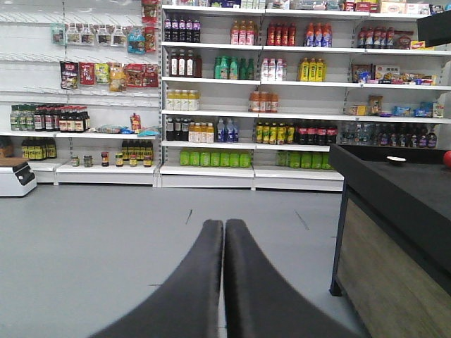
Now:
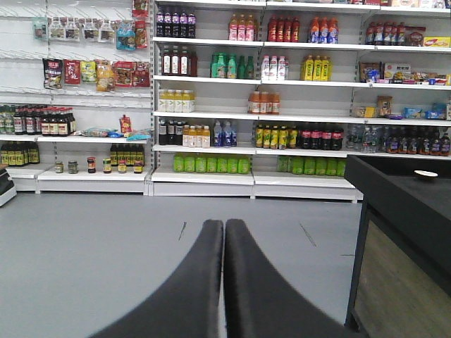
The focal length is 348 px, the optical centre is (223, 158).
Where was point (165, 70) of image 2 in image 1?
[173, 72]
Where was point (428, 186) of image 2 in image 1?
[397, 169]
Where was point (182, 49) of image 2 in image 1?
[188, 53]
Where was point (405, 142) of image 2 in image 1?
[394, 138]
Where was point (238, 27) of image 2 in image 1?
[239, 32]
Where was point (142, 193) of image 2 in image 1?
[151, 185]
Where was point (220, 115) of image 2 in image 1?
[223, 113]
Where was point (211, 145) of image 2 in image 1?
[215, 141]
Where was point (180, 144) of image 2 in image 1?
[186, 139]
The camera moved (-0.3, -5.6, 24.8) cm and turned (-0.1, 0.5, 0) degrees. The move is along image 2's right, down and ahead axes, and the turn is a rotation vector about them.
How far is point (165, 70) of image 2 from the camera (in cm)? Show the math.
In image 1: (173, 72)
Lens distortion: small
With the camera's turn undone = (173, 72) rotated by (0.1, -0.5, 0) degrees = (170, 71)
Shift in x = 170 − 165 = 5 px, too small to triangulate
Estimated depth ≈ 279.0 cm
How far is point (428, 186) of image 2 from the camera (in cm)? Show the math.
In image 1: (397, 169)
Lens distortion: small
With the camera's turn undone = (397, 169) rotated by (0.1, -0.5, 0) degrees = (393, 168)
Shift in x = 393 − 428 = -35 px
Pixels from centre = 393 − 223 = 170 px
Depth = (focal length × move right − pixels from centre × move ahead) ÷ shift = (348 × (-0.3) − 170 × 24.8) ÷ (-35) = (-104.4 − 4216) ÷ (-35) = -4320.4 ÷ (-35) = 123.4 cm
